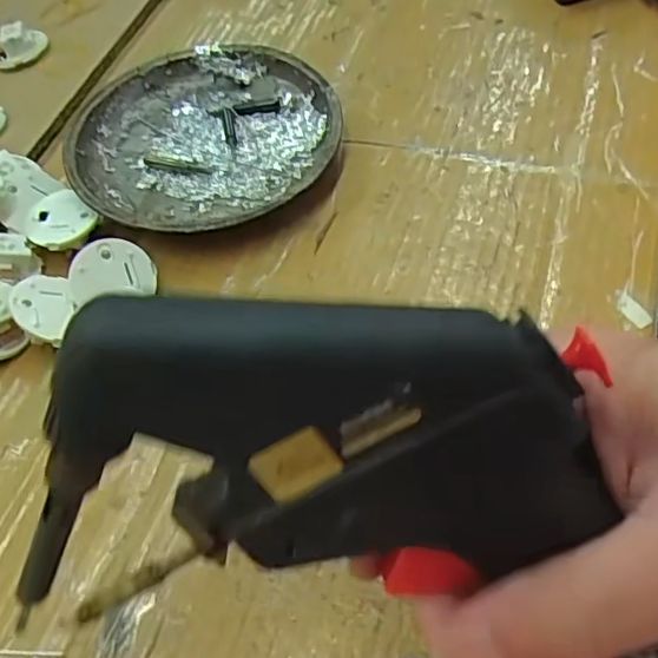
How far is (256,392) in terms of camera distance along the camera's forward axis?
13.9 cm

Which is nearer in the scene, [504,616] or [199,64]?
[504,616]

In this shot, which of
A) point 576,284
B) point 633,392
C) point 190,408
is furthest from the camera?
point 576,284

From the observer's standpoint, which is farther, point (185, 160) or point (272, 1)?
point (272, 1)

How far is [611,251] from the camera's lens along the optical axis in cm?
30.1

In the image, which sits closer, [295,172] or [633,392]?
[633,392]

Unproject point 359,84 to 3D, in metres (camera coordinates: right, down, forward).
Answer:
(0.018, -0.145, 0.392)

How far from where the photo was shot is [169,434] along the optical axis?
0.462 feet

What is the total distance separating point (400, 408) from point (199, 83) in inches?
12.78

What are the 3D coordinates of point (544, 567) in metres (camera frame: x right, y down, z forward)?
(0.051, 0.057, 0.158)

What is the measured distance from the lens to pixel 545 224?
312 mm

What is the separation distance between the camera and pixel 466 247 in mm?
311

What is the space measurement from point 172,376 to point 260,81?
0.986ft

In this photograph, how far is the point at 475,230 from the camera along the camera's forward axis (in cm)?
31.5

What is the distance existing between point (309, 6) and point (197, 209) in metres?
0.19

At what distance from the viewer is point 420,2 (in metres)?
0.43

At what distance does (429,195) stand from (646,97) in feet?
0.45

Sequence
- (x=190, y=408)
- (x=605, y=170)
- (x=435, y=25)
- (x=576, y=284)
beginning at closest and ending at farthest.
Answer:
(x=190, y=408) → (x=576, y=284) → (x=605, y=170) → (x=435, y=25)

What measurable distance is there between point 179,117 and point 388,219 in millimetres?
151

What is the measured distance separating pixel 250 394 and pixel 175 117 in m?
0.30

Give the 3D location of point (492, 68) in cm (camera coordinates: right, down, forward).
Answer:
(9.4, -14.9, 38.0)

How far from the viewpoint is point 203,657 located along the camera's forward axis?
22.9 cm

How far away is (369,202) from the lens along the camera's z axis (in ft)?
1.11
